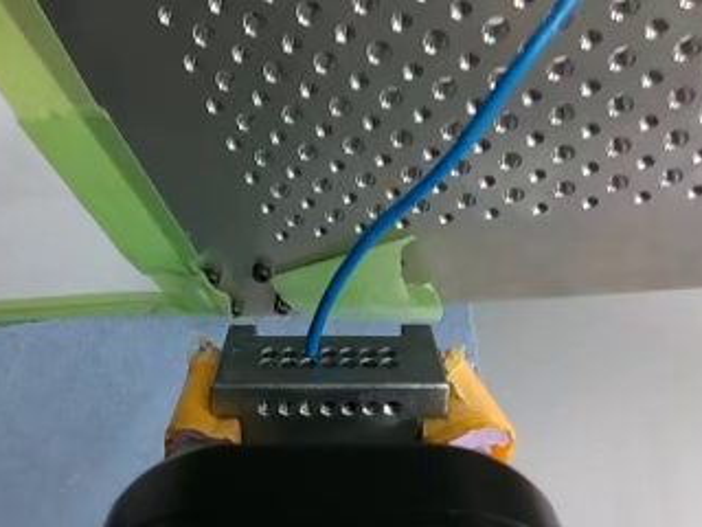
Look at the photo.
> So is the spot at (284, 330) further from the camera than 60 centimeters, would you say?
no
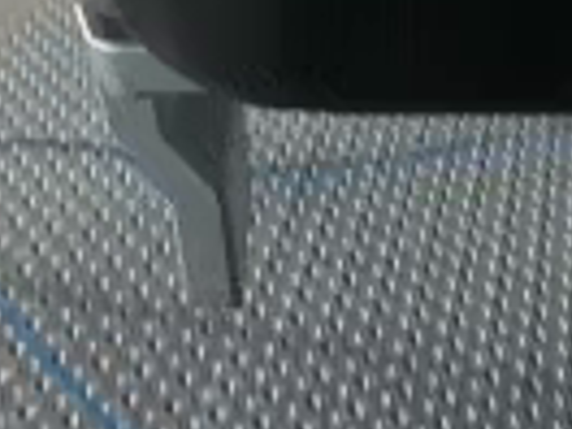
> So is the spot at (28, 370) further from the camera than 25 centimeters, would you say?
yes
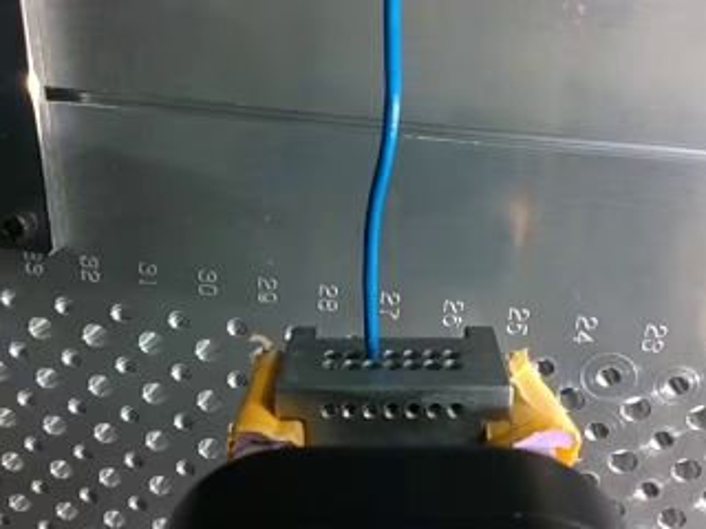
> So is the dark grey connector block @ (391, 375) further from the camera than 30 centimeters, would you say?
no
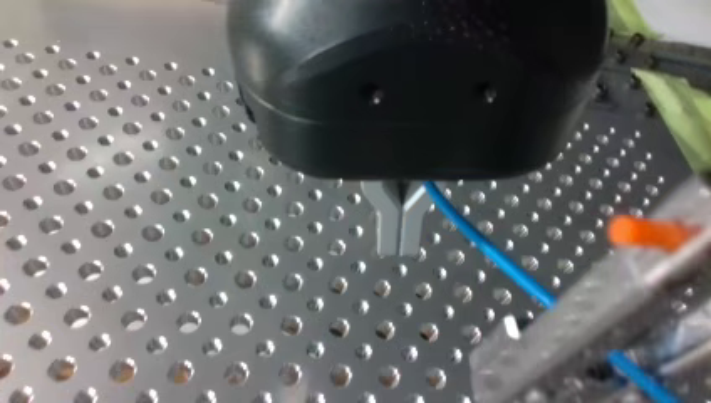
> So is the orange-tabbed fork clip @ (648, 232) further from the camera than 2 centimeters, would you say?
yes
